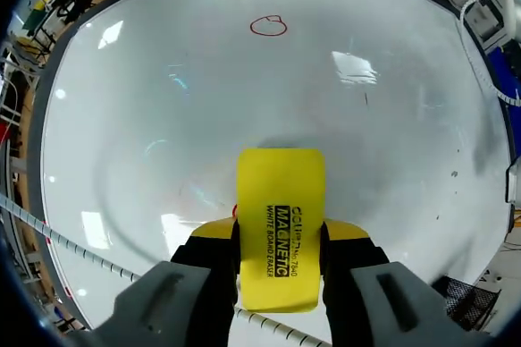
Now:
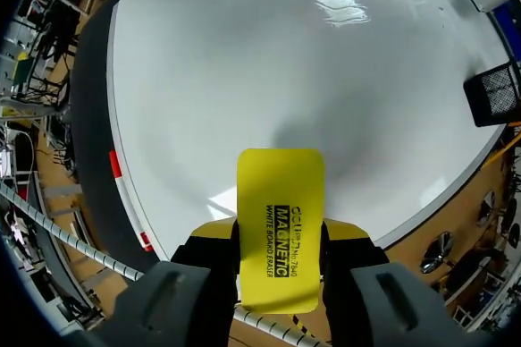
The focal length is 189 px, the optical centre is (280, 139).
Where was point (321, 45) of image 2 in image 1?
hidden
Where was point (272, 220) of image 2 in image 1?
moved
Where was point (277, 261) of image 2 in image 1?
moved
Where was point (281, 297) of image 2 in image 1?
moved
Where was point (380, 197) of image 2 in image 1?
out of view
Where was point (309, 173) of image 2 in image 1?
moved
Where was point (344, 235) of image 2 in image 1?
on the gripper
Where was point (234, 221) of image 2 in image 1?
on the gripper
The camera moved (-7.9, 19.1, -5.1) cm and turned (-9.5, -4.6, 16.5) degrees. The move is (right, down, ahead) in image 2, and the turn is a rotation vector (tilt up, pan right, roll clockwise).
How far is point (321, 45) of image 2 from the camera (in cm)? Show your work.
Same point in image 1: hidden, so can't triangulate
Depth ≈ 18.0 cm
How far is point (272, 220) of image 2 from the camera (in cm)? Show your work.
Same point in image 1: it moved, so can't triangulate
Depth ≈ 9.1 cm
